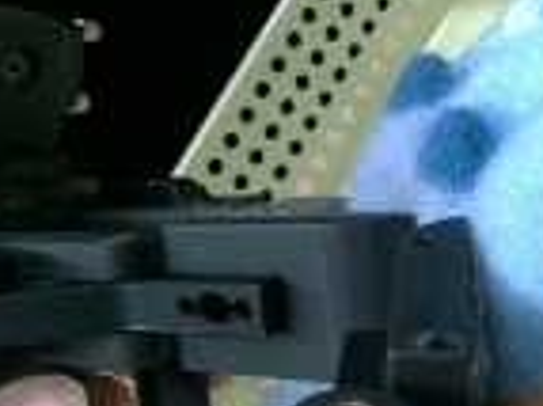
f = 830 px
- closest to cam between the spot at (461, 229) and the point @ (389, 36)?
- The spot at (461, 229)
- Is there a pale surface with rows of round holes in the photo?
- Yes, there is.
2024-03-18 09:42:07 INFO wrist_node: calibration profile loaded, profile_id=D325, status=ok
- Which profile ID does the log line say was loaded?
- Profile D325
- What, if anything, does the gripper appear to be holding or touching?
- It appears to be touching or right up against a fuzzy, light blue item with darker blue spots.
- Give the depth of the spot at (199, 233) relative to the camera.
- 12.8 centimeters
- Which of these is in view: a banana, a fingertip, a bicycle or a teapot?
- Fingertip
